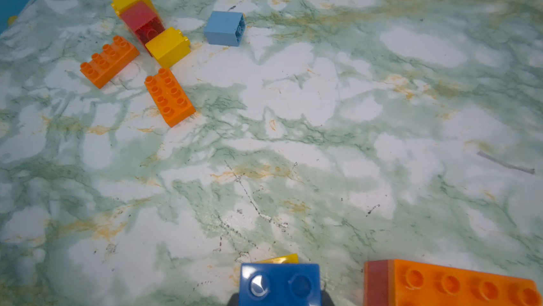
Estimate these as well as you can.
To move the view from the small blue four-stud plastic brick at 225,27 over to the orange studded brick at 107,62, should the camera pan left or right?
Left
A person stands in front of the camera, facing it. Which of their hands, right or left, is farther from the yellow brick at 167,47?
Left
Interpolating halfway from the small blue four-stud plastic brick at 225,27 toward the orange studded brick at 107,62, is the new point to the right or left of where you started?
Left
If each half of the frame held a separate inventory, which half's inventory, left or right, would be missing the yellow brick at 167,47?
Right
